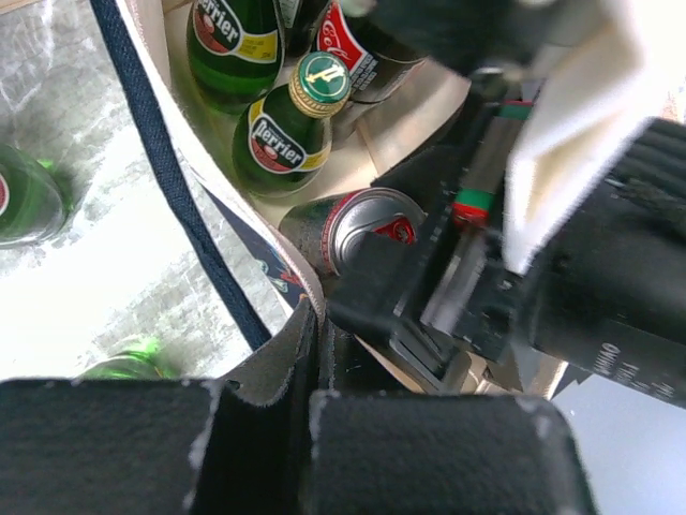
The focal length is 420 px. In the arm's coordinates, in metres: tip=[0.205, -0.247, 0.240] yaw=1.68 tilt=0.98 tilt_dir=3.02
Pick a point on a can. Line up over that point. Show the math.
Can: at (325, 227)
Spot straight below the gripper: (324, 310)
Error right in the picture ≈ 0.011 m
Error up in the picture ≈ 0.035 m
Picture right, in the arm's axes = (cos(yaw), sin(yaw)) = (cos(1.68), sin(1.68)) = (-0.109, 0.994)
Picture up, in the arm's axes = (-sin(yaw), cos(yaw)) = (-0.994, -0.109)
Move = error right * picture right + error up * picture up = 0.011 * (-0.109, 0.994) + 0.035 * (-0.994, -0.109) = (-0.036, 0.007) m
Target = tip + move = (0.205, -0.247) + (-0.036, 0.007) = (0.169, -0.240) m
Length of the move = sqrt((-0.036)^2 + 0.007^2) = 0.037 m
Lined up to begin with (within 0.02 m)? 0.037 >= 0.02, so no
